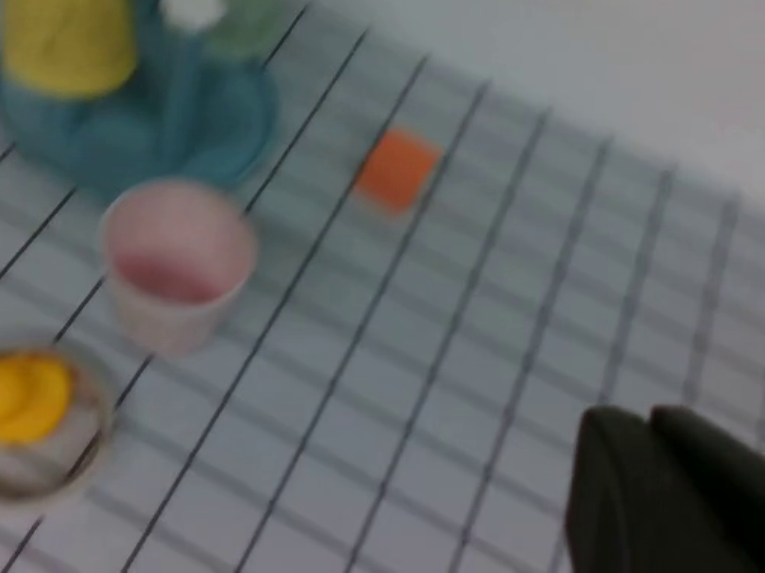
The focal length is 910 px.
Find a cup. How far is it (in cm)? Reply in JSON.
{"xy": [179, 244], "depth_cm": 50.7}
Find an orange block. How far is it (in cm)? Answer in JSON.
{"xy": [399, 164], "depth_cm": 57.1}
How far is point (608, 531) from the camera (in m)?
0.098
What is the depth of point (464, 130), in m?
0.640
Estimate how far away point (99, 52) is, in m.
0.470
